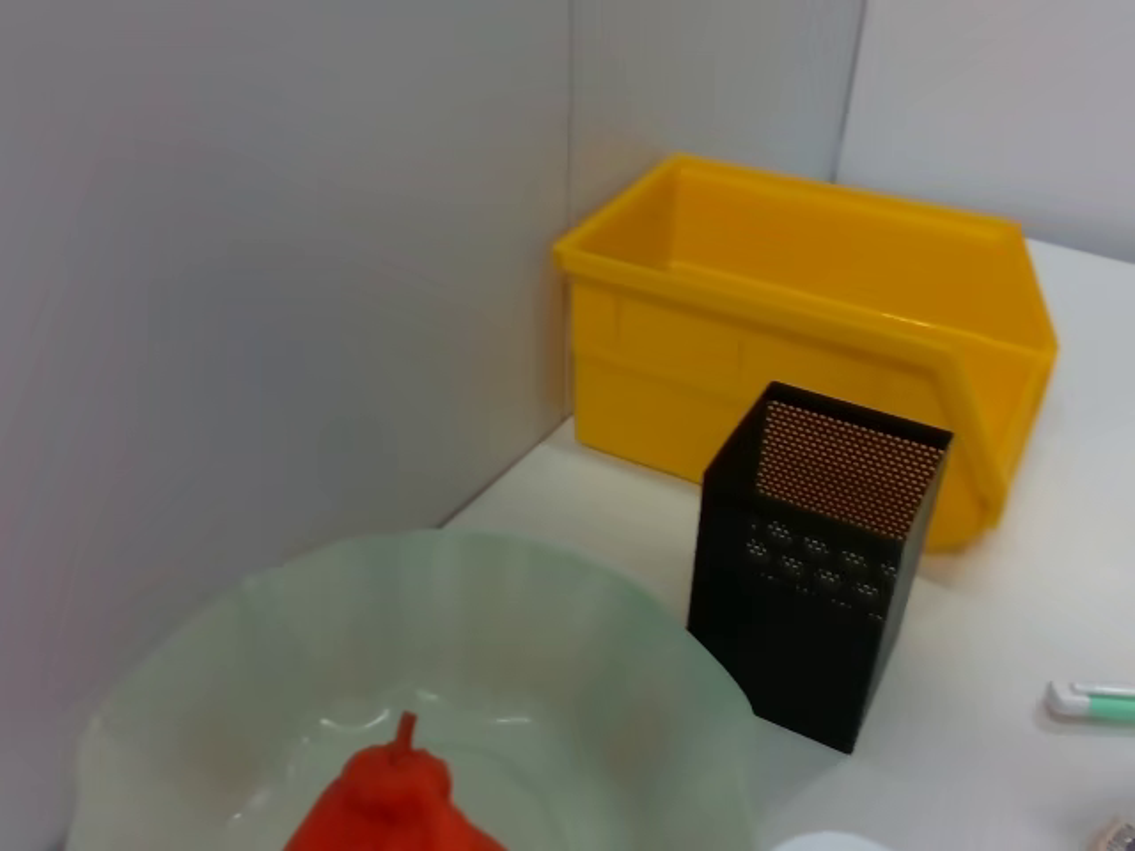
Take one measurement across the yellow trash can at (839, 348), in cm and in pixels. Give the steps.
Physical size: about 23.8 cm
Edges: (555, 262), (1037, 408)
Size in pixels = sqrt((1037 - 555)^2 + (408 - 262)^2) = 504 px
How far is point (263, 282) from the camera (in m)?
0.368
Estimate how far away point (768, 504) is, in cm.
37.1
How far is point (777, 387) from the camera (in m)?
0.427
